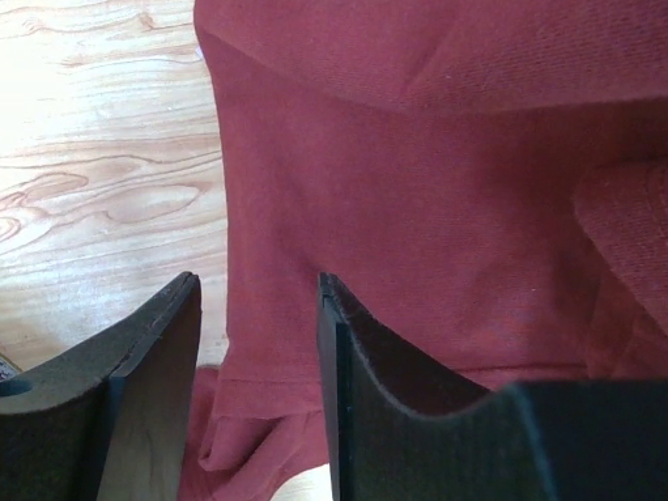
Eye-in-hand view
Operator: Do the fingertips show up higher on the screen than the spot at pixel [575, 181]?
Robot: no
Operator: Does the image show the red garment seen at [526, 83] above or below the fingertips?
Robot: above
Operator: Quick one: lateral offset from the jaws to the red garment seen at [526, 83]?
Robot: 52 mm right
